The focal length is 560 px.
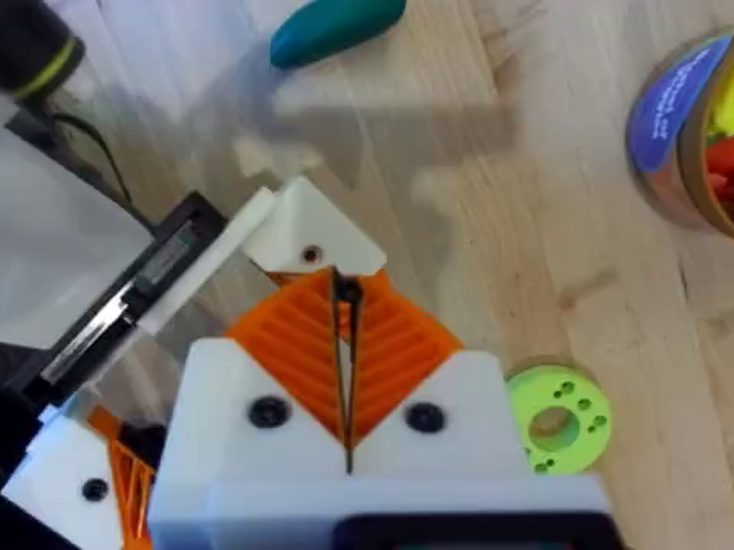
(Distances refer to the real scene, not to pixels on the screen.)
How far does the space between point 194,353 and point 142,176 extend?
0.269m

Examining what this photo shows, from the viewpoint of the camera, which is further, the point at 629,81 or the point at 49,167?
the point at 629,81

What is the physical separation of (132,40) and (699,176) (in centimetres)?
34.7

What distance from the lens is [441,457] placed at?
0.427ft

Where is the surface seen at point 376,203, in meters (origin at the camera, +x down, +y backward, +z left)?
(-0.050, -0.392, -0.007)

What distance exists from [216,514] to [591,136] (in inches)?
14.23

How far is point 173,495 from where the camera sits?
0.378 feet

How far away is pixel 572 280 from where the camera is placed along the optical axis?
1.362ft

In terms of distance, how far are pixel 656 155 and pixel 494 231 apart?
0.110m

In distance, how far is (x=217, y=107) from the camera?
1.213ft

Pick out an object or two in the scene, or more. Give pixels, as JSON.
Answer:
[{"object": "thin black rod", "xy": [346, 327]}]

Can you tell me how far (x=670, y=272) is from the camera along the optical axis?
0.418 metres

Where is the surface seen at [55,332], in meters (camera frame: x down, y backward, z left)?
(0.020, -0.185, 0.106)

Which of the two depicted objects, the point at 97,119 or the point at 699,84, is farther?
the point at 97,119

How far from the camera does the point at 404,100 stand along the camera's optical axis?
375 mm

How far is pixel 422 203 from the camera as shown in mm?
394

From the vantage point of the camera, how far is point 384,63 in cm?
36.9
